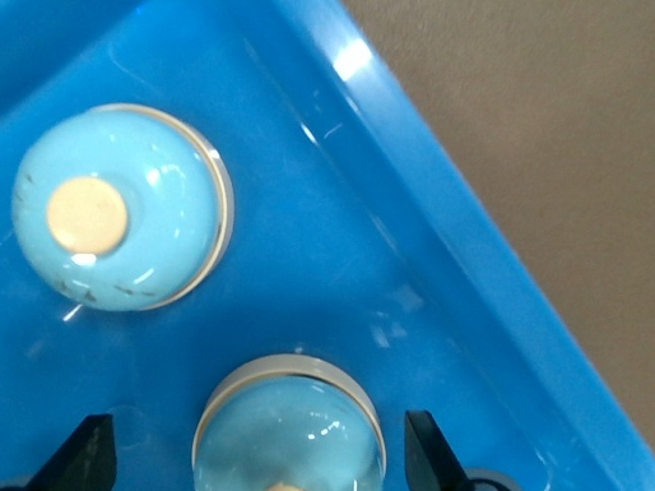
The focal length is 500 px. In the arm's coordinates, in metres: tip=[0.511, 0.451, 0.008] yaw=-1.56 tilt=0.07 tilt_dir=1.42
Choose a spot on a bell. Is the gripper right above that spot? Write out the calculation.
Bell: at (289, 457)
Going straight down, the gripper lands at: (259, 421)
Offset right in the image ≈ 0.011 m
Offset up in the image ≈ 0.002 m
Image right, in the arm's axes = (cos(yaw), sin(yaw)) = (cos(-1.56), sin(-1.56)) = (0.011, -1.000)
Image up, in the arm's axes = (-sin(yaw), cos(yaw)) = (1.000, 0.011)
Move = offset right * image right + offset up * image up = 0.011 * (0.011, -1.000) + 0.002 * (1.000, 0.011) = (0.002, -0.011) m
Goal = tip + move = (0.511, 0.451) + (0.002, -0.011) = (0.513, 0.440) m
Distance to move = sqrt(0.002^2 + (-0.011)^2) = 0.011 m
Lined up (within 0.02 m)? 0.011 < 0.02, so yes
